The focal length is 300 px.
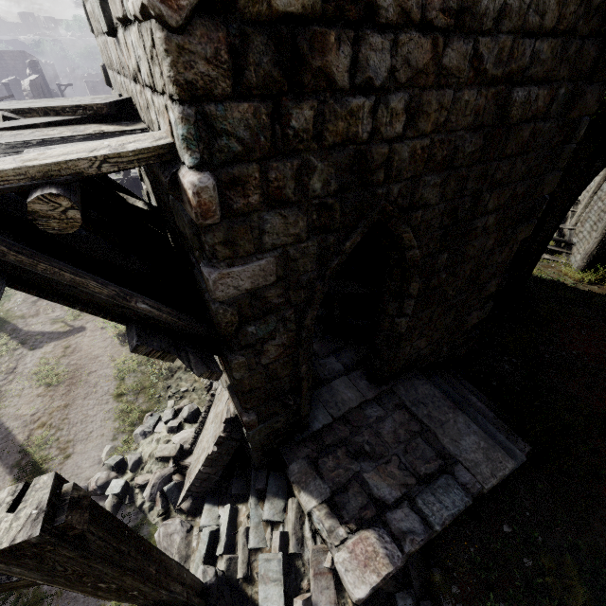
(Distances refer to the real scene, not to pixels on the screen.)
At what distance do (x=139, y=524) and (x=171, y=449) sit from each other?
1.26 meters

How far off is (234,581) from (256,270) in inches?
186

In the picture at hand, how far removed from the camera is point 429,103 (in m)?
2.98

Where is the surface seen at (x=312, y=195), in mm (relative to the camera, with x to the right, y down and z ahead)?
(95, -1022, 2881)

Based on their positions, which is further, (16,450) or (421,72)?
(16,450)

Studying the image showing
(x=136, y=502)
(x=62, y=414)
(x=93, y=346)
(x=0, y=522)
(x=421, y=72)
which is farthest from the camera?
(x=93, y=346)

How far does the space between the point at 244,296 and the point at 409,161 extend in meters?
2.29

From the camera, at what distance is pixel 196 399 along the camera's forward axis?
7730 mm

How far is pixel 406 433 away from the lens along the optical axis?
5.68 metres

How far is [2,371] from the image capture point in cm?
848

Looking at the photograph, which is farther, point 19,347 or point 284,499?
point 19,347

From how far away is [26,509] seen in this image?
145 cm

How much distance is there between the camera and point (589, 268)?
12.1 meters

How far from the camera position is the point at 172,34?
1.77 meters

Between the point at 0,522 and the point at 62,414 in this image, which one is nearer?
the point at 0,522

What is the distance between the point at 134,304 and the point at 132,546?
2.00 meters

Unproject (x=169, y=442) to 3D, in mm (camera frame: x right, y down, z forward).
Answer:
(-2819, 2938, 6375)

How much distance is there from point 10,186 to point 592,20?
19.8 feet

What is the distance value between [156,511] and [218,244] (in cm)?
559

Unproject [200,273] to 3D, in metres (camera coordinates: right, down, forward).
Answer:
(-1.21, -0.35, 3.55)

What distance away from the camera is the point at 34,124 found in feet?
11.0

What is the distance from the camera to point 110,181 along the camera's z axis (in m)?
6.24

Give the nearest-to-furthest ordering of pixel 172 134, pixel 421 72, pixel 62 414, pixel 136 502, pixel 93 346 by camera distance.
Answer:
pixel 172 134 → pixel 421 72 → pixel 136 502 → pixel 62 414 → pixel 93 346
